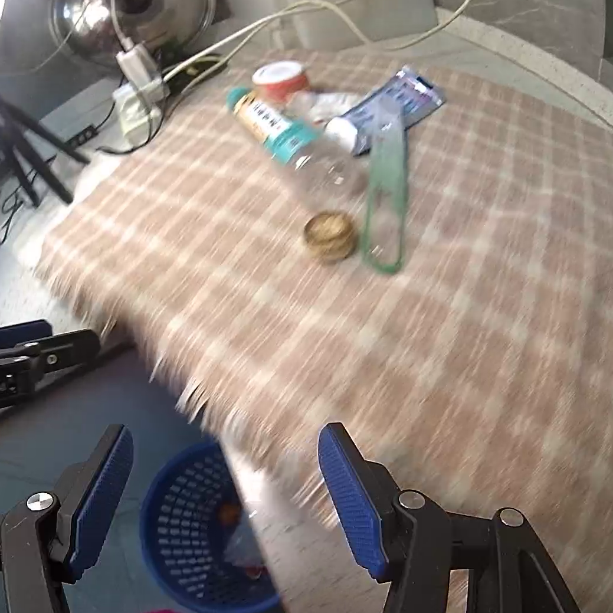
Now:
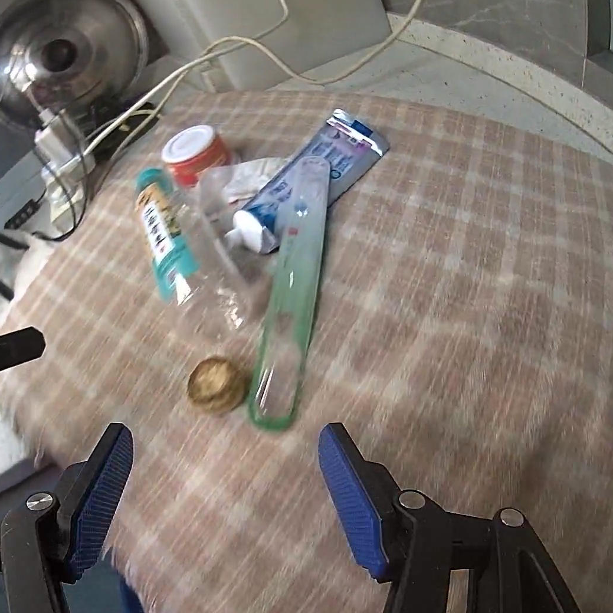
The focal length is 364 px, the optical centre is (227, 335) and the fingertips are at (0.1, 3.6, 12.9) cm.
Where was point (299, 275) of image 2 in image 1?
[390, 168]
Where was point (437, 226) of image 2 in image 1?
[491, 153]
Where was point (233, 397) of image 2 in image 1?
[347, 245]
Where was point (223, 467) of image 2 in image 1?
[339, 306]
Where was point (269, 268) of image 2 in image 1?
[361, 165]
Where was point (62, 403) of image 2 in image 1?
[145, 271]
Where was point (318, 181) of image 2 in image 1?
[396, 111]
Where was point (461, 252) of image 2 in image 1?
[511, 171]
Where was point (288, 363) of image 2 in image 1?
[389, 226]
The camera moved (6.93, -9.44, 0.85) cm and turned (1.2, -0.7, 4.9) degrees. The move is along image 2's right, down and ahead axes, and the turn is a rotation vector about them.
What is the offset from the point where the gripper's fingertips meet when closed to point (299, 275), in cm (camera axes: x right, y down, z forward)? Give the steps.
Same point in image 1: (390, 168)
Lens distortion: too large to triangulate
Depth by eye ≈ 22.8 cm
Right of the camera = (x − centre x) × depth / focal length = (299 − 227) × 22.8 / 364 = 4.5 cm
Down from the camera = (y − centre y) × depth / focal length = (275 − 335) × 22.8 / 364 = -3.8 cm
From the fingertips = (right, down, depth) − fingertips = (4.5, -3.8, 22.8) − (0.1, 3.6, 12.9) = (4.4, -7.4, 9.9) cm
Would closing now pinch that exact spot? no
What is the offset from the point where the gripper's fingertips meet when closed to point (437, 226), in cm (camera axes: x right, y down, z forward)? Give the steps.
Same point in image 1: (491, 153)
Lens distortion: too large to triangulate
Depth by eye ≈ 21.1 cm
Right of the camera ≈ 14.4 cm
Down from the camera ≈ -7.5 cm
From the fingertips = (right, down, depth) − fingertips = (14.4, -7.5, 21.1) − (0.1, 3.6, 12.9) = (14.3, -11.1, 8.2) cm
Would closing now pinch that exact spot? no
